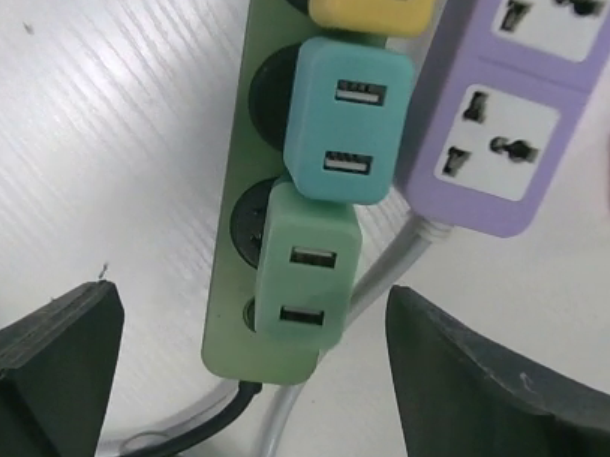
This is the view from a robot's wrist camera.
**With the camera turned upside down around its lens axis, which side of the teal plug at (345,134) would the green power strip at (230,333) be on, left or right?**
right

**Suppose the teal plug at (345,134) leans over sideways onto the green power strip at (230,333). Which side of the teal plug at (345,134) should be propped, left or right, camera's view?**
left

